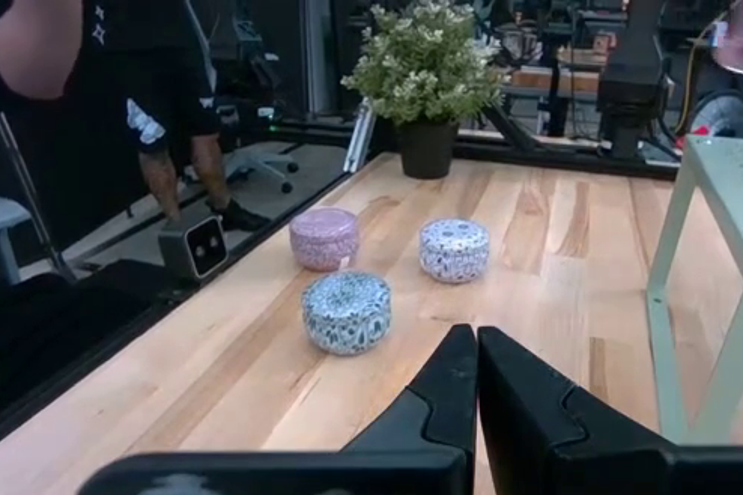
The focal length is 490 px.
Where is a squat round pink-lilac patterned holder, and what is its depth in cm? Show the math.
Pixel: (325, 235)
Edges: (291, 239), (358, 239)
Size in pixels = 358 - 291 = 67 px
Physical size ≈ 5.9 cm
Distance from the camera = focal length · physical size / size in pixels = 490 · 5.9 / 67 = 43.1 cm
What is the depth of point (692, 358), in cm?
35.4
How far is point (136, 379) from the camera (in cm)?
32.0
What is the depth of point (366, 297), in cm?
34.0
